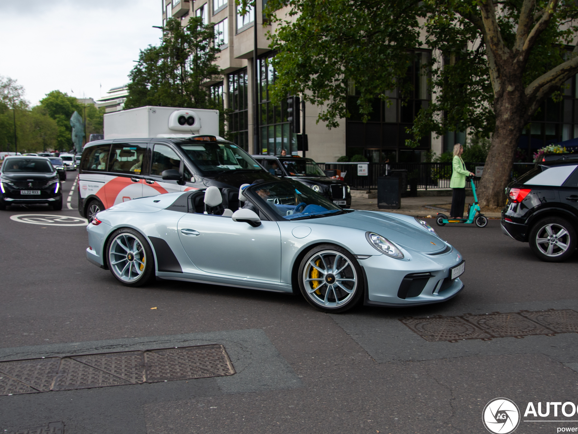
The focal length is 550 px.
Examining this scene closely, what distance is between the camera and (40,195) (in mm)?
16273

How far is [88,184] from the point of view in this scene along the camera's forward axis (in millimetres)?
11597

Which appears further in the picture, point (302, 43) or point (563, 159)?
point (302, 43)

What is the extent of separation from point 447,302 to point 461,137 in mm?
29744

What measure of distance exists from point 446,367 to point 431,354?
0.27 m

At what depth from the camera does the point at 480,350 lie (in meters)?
4.27

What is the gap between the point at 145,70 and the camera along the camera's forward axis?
37.9 meters

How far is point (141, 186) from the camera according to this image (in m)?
10.3

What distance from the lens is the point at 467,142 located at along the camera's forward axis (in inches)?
1257

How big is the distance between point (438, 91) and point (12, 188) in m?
16.3

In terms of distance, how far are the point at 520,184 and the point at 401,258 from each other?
4.52 metres

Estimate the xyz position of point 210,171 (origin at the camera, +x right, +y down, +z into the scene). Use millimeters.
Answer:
(-1349, -780, 9567)

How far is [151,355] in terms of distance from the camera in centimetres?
423

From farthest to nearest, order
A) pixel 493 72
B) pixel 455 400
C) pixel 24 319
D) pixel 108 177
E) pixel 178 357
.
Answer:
1. pixel 493 72
2. pixel 108 177
3. pixel 24 319
4. pixel 178 357
5. pixel 455 400

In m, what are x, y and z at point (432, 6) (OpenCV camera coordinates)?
(4.52, -6.61, 17.27)

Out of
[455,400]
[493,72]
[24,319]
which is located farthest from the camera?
[493,72]

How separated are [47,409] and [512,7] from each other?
814 inches

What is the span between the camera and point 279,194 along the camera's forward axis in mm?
6223

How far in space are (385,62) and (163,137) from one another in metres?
9.76

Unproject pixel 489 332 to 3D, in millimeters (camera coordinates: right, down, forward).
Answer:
(1707, 984, 4699)

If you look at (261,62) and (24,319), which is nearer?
(24,319)

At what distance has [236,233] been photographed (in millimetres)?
5735
